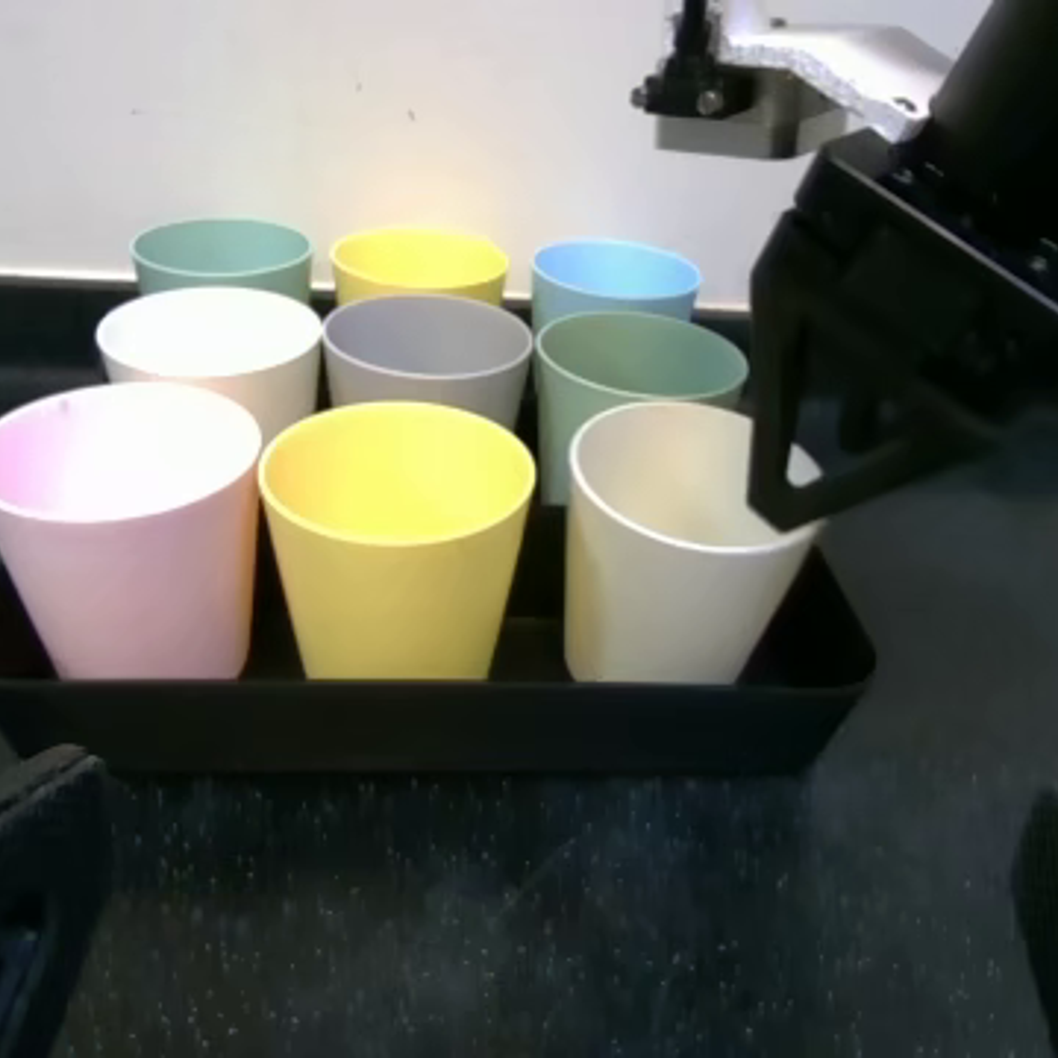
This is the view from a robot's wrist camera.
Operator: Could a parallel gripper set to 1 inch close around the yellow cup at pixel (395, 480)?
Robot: No
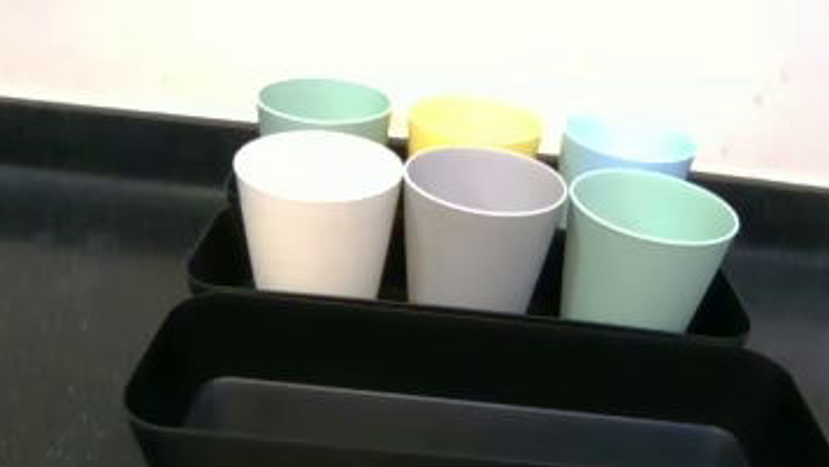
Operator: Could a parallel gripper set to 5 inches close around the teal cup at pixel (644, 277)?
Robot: Yes
